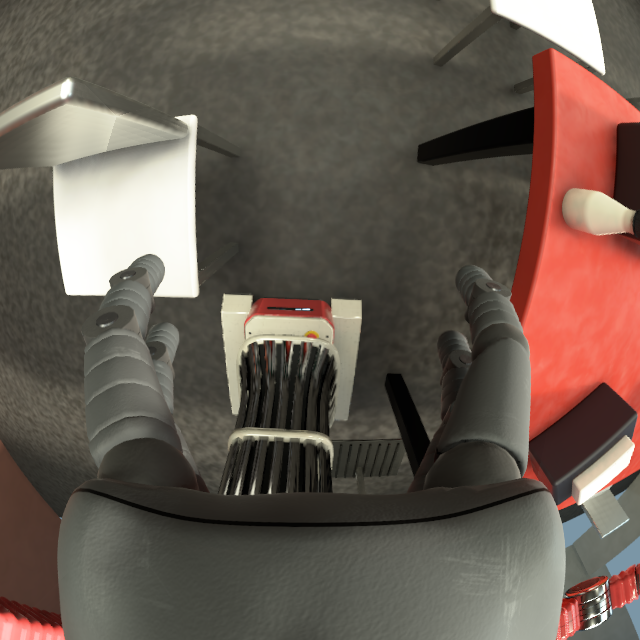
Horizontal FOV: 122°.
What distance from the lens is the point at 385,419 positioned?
1378 mm

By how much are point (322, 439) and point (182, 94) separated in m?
1.20

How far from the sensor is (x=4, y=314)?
1.09 meters

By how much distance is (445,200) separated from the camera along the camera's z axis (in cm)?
97.1

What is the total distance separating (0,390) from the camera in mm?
1339

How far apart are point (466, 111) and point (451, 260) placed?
1.927 ft

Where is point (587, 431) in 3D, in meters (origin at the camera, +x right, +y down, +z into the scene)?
(0.494, 0.206, 0.372)

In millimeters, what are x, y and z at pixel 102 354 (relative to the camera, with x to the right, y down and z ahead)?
(-51, 8, 58)

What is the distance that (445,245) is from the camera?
104.1 centimetres

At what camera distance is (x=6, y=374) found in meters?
1.27

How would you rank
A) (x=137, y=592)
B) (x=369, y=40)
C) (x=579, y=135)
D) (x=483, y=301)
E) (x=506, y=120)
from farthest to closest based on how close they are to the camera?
1. (x=369, y=40)
2. (x=506, y=120)
3. (x=579, y=135)
4. (x=483, y=301)
5. (x=137, y=592)

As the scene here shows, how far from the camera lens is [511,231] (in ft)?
3.32

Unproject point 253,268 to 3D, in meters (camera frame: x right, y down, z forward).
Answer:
(-0.242, -0.187, 1.065)

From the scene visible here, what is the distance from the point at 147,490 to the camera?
0.03m

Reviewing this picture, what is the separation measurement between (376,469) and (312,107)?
1.73 meters

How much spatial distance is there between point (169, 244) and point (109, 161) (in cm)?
25.2

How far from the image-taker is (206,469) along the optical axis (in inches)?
60.28

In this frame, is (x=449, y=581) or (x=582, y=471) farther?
(x=582, y=471)

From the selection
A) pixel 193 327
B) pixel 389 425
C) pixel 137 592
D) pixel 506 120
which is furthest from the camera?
pixel 389 425

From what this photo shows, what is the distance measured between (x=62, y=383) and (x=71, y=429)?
428mm

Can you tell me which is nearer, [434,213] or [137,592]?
[137,592]

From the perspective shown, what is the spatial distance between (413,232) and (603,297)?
2.457ft

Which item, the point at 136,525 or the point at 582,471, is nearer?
the point at 136,525
